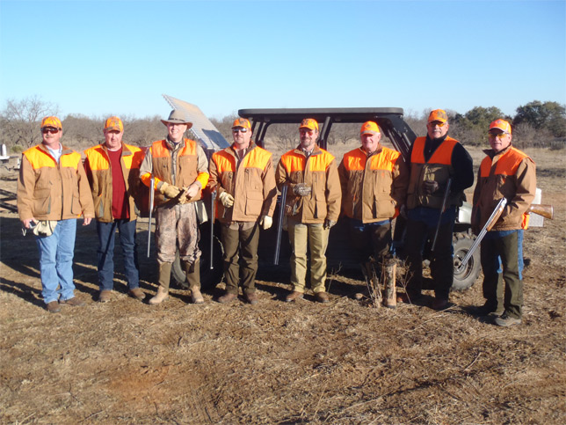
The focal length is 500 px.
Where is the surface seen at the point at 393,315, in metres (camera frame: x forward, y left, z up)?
(4.76, -1.06, -0.98)

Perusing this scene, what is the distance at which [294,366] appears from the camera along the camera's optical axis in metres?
3.71

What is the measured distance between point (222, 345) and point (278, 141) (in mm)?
11009

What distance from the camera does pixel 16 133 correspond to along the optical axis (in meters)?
24.0

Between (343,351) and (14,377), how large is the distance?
2.45 metres

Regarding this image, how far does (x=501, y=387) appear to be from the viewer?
133 inches

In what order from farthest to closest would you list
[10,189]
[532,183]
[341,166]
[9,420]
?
[10,189] > [341,166] > [532,183] > [9,420]

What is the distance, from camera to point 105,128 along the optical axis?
489cm

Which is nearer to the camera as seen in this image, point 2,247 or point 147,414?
point 147,414

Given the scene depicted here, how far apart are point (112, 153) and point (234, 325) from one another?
208 cm

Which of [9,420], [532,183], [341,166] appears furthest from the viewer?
[341,166]

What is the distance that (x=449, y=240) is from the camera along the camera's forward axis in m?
4.77

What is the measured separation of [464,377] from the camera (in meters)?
3.51

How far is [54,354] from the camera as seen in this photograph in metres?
3.94

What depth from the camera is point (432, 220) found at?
4.74 m

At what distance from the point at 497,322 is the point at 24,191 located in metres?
4.48

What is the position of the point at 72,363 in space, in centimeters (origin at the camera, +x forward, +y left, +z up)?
(377, 159, -115)

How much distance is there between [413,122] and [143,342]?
1367cm

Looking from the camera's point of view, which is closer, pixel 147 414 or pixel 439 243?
pixel 147 414

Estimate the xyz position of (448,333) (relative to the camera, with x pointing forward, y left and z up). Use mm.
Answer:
(4309, -1435, -1050)

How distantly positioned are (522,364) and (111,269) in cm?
393

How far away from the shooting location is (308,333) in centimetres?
434
